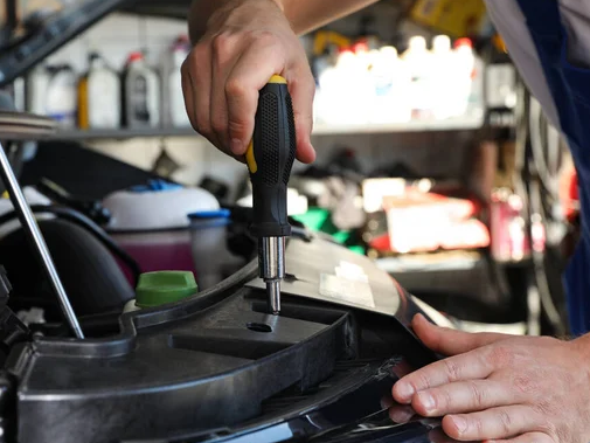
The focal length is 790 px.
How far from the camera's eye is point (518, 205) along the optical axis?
320 cm

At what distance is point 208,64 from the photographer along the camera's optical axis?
0.73 m

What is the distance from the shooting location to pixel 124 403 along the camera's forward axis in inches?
18.0

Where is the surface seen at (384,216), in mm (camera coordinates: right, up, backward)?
(357, 19, -3135)

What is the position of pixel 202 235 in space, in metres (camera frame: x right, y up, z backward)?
(-0.12, -0.02, -1.06)

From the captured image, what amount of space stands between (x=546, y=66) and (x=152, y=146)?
2625mm

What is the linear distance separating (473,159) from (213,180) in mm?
1105

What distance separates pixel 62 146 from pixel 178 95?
1.59 meters

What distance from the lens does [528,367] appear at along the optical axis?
0.64 m

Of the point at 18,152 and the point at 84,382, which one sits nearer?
the point at 84,382

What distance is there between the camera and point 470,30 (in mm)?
3380

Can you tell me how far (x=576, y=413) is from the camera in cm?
65

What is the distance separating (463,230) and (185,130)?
119 centimetres

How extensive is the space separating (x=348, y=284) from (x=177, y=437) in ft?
1.19

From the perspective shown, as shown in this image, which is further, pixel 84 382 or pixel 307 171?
pixel 307 171

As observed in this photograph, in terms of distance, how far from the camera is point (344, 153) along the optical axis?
11.4ft

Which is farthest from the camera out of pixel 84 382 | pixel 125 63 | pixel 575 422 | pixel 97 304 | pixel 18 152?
pixel 125 63

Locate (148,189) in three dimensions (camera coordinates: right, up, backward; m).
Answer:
(-0.22, 0.05, -1.19)

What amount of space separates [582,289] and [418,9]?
7.68 feet

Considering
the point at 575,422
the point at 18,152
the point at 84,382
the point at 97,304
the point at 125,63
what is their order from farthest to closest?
the point at 125,63 → the point at 18,152 → the point at 97,304 → the point at 575,422 → the point at 84,382

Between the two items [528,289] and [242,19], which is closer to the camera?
[242,19]

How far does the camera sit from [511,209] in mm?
3206

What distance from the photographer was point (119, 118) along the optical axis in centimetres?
307
